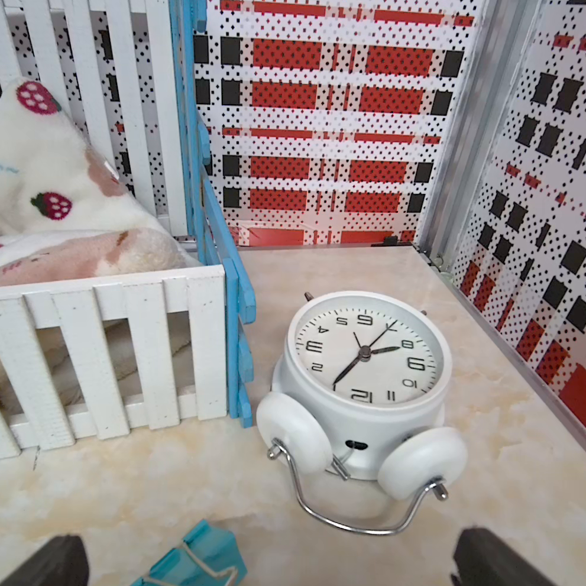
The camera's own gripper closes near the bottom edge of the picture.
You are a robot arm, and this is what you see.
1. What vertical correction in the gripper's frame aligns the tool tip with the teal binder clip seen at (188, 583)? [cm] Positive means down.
7.7
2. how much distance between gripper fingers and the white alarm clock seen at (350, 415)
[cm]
12.8
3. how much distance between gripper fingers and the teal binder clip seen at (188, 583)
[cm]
9.6
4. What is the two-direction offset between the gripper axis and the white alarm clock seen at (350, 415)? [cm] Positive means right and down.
4.5, 4.3
